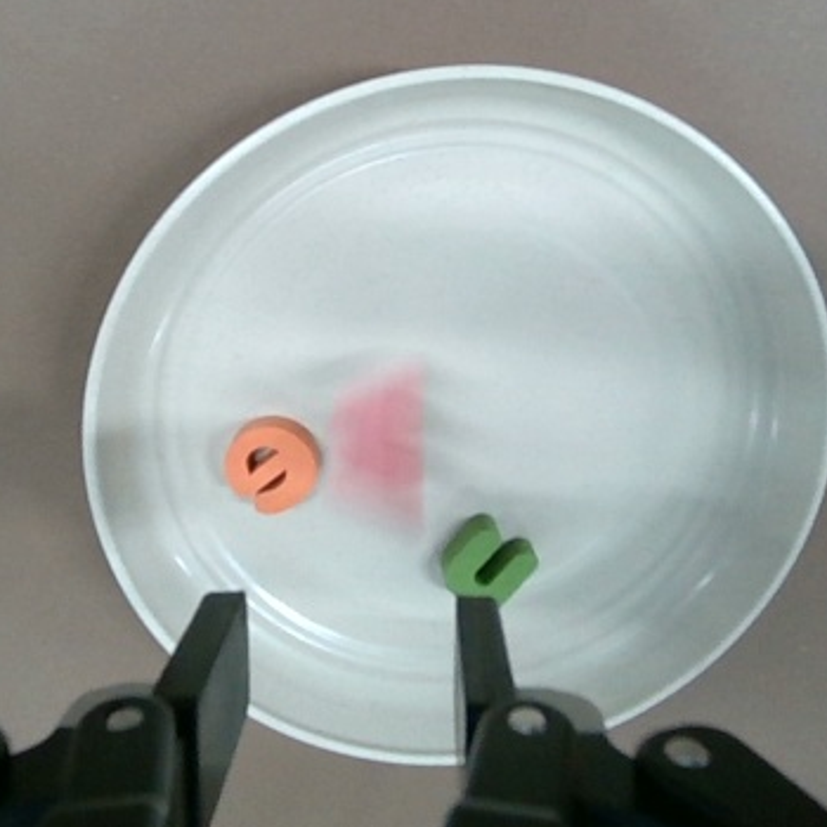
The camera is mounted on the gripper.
Q1. How much must you move, and which ways, to put your fingers on the plate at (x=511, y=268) (inches)?
A1. 1.5 inches to the right, then 2.5 inches up, then 3.5 inches forward

